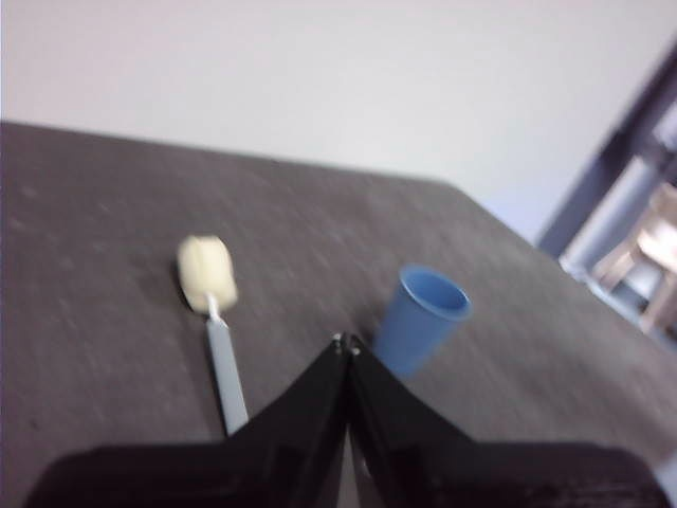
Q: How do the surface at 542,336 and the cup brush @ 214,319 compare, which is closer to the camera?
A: cup brush @ 214,319
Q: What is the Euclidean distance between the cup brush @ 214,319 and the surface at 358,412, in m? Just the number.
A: 0.401
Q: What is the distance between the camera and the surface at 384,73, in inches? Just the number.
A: 37.6
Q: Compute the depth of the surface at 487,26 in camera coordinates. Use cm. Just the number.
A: 100.0
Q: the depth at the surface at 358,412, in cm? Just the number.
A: 10.1
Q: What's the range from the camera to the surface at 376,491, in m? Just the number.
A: 0.087
